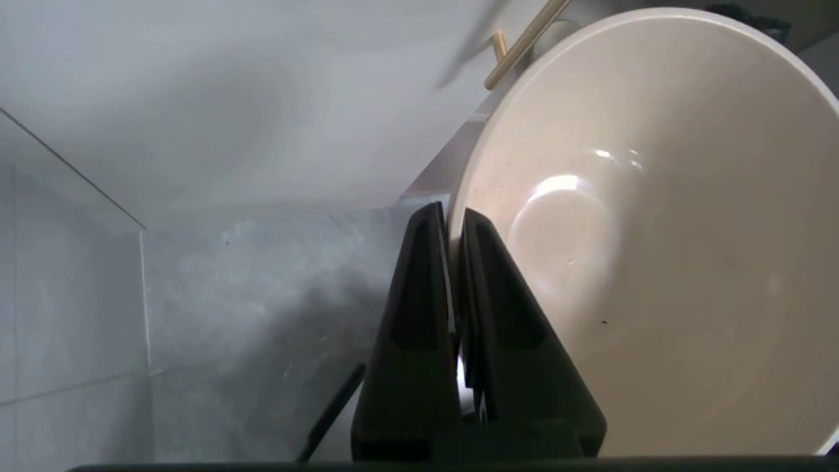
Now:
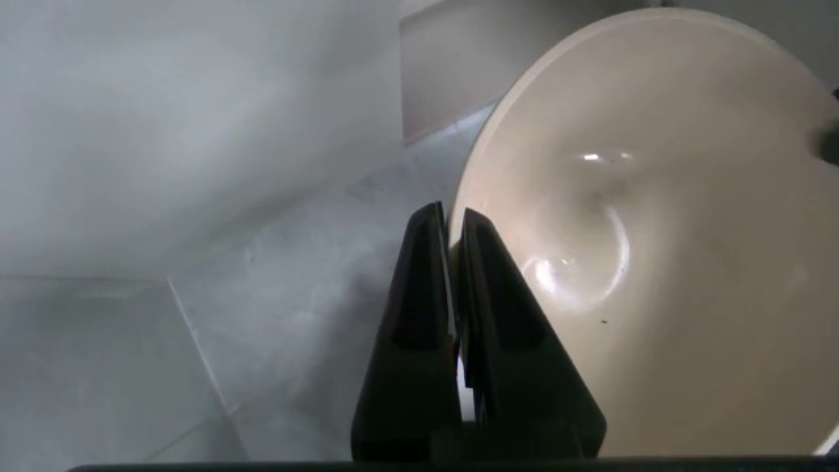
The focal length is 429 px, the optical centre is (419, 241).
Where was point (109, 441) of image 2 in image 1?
[82, 354]
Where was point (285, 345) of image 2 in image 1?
[228, 327]
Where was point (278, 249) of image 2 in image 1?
[253, 242]
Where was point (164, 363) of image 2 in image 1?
[123, 306]
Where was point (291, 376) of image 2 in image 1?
[224, 357]
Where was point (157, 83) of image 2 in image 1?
[325, 107]
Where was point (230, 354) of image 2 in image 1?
[173, 320]
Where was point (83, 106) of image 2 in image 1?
[279, 104]
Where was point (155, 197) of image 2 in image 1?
[236, 168]
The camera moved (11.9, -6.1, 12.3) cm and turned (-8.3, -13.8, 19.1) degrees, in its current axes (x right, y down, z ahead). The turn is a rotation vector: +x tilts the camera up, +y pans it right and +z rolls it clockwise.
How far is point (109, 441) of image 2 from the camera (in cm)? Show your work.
In image 1: (82, 354)
Lens distortion: small
With the camera's turn undone = (82, 354) rotated by (8.3, 13.8, -19.1) degrees = (267, 352)
Parallax in x = 267 - 109 = 158 px
Pixels from centre = 267 - 419 = -152 px
Depth = (focal length * move right - pixels from centre * move ahead) / parallax = (429 * 11.9 - (-152) * 12.3) / 158 = (5105.1 - (-1869.6)) / 158 = 6974.7 / 158 = 44.1 cm
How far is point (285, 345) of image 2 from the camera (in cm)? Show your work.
In image 1: (228, 327)
Lens distortion: small
With the camera's turn undone = (228, 327) rotated by (8.3, 13.8, -19.1) degrees = (368, 297)
Parallax in x = 368 - 285 = 83 px
Pixels from centre = 368 - 419 = -51 px
Depth = (focal length * move right - pixels from centre * move ahead) / parallax = (429 * 11.9 - (-51) * 12.3) / 83 = (5105.1 - (-627.3)) / 83 = 5732.4 / 83 = 69.1 cm
